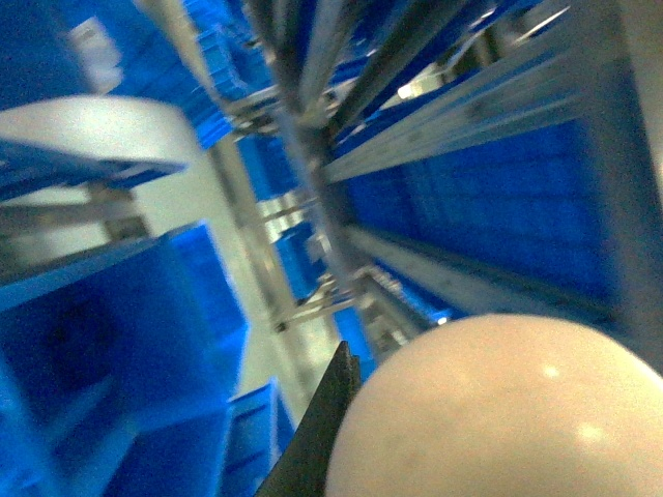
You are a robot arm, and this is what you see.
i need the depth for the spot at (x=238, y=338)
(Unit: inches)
40.8 in
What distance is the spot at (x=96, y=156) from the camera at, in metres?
0.553 m
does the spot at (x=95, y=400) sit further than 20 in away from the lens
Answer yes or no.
yes
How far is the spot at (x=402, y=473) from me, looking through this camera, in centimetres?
7.1 cm
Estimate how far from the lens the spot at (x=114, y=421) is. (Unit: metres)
0.662 m
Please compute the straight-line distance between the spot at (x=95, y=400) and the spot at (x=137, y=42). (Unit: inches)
21.5 in
